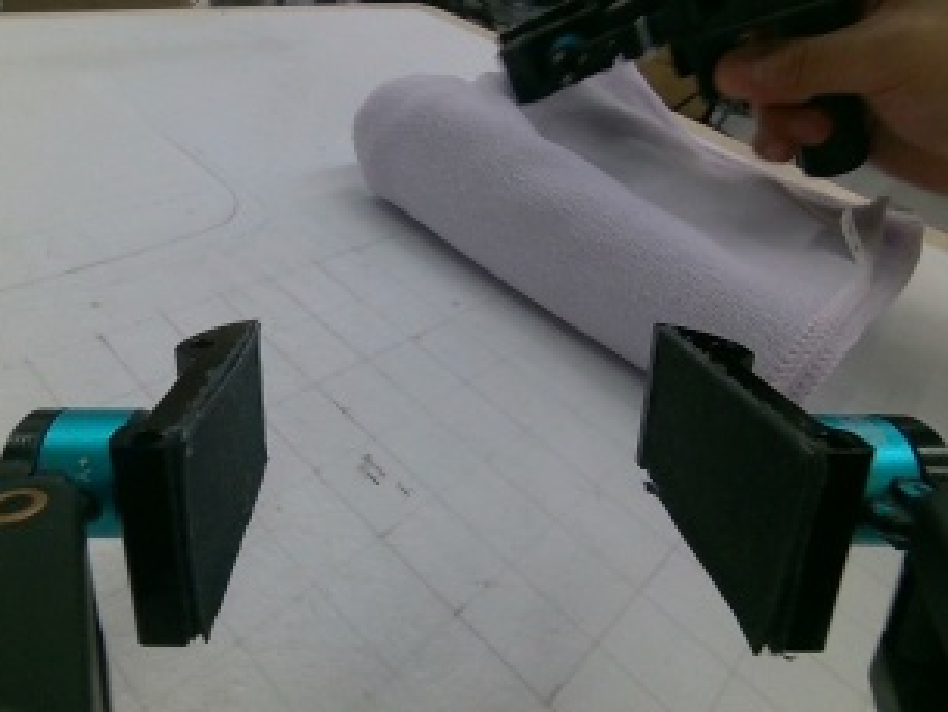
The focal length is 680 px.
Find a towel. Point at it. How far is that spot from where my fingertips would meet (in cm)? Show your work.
Where the fingertips would meet: at (446, 383), depth ~ 11.4 cm
Towel: at (638, 228), depth ~ 21.5 cm
Ahead = object depth - fingertip depth = 21.5 - 11.4 = 10.1 cm
Right of the fingertips ~ 7.0 cm
Down from the fingertips ~ -4.3 cm
Distance = sqrt(ahead**2 + right**2 + down**2) = sqrt(10.1**2 + 7.0**2 + (-4.3)**2) = 13.0 cm
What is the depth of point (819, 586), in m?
0.070
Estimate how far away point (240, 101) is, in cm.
33.7
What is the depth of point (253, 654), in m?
0.130
